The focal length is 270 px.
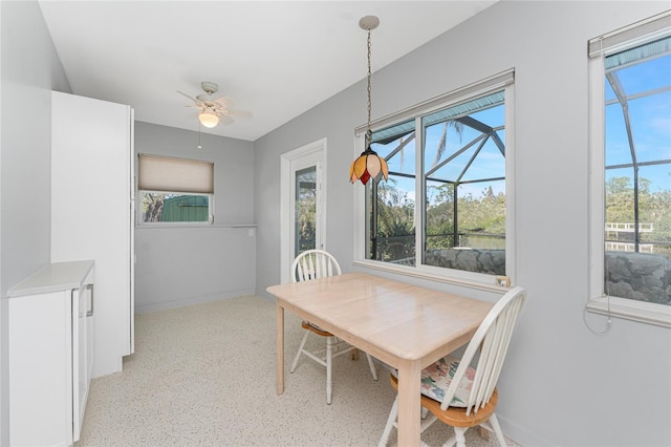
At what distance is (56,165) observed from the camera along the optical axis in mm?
2012

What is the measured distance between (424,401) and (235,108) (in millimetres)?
3389

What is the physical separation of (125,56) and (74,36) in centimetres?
31

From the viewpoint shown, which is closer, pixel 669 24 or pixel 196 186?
pixel 669 24

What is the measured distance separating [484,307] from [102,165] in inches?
115

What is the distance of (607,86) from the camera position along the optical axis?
1.36 meters

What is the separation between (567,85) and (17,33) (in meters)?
2.84

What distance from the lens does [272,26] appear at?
1903mm

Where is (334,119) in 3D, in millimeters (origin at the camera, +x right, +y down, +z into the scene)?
(-6, -1110, 2918)

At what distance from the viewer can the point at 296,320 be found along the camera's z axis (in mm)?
3348

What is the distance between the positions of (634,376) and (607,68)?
145cm

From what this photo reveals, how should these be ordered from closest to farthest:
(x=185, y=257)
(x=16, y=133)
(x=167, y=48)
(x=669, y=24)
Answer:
1. (x=669, y=24)
2. (x=16, y=133)
3. (x=167, y=48)
4. (x=185, y=257)

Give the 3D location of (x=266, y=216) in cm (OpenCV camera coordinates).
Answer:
(-108, -11, 429)

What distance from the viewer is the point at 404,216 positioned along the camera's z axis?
243 cm

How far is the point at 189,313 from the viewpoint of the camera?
12.1 feet

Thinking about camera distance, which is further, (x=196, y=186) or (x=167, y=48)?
(x=196, y=186)

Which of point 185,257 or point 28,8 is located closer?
point 28,8

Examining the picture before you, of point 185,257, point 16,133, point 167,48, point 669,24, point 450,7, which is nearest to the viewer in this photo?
point 669,24

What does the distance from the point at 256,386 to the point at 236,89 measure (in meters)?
2.75

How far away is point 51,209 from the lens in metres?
2.00

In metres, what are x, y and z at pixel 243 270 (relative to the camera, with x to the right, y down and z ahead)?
(-1.50, 0.76, 4.49)

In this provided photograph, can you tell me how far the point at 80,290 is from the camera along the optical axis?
147 centimetres

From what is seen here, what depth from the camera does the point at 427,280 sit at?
81.4 inches
